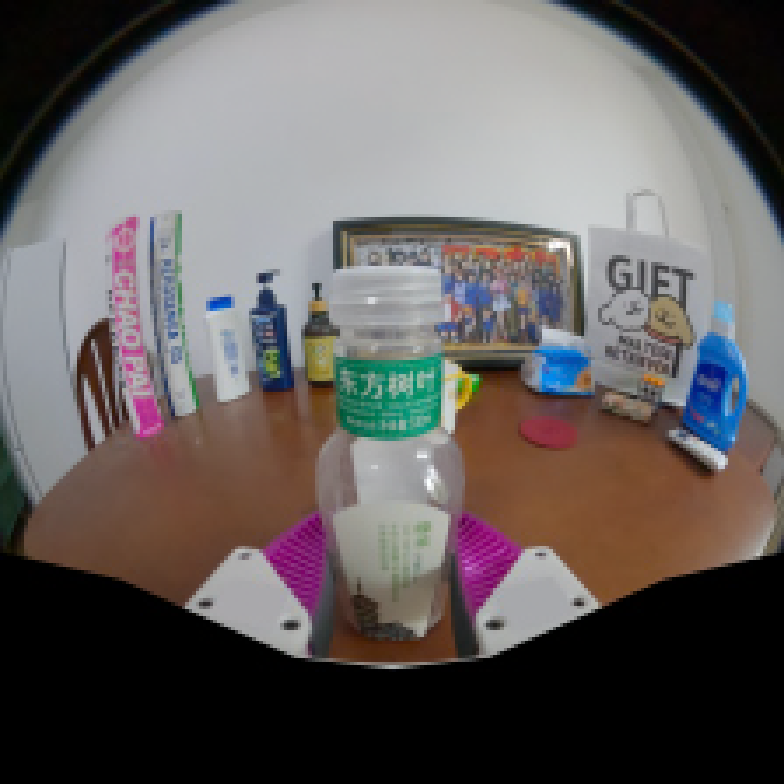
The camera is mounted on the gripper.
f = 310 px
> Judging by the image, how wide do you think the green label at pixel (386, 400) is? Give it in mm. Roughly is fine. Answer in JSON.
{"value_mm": 33}
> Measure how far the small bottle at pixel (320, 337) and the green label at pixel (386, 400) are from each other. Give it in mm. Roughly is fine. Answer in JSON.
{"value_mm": 493}
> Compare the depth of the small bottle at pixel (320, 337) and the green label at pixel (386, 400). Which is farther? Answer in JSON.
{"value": "small bottle"}
